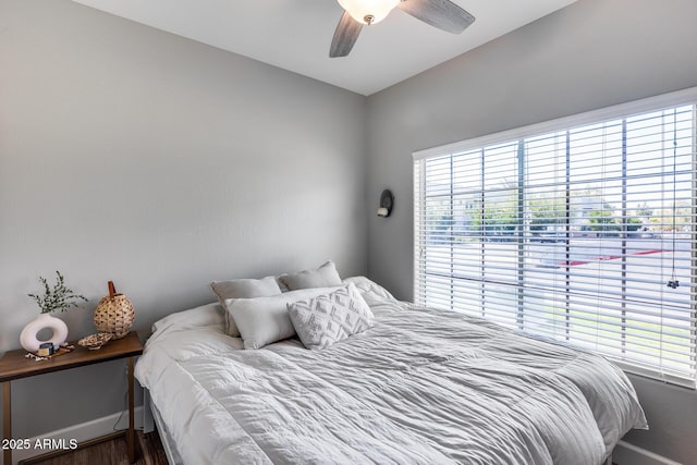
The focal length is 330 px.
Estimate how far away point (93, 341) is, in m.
1.938
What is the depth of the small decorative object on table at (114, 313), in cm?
200.8
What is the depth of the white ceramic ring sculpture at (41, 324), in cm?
184.0
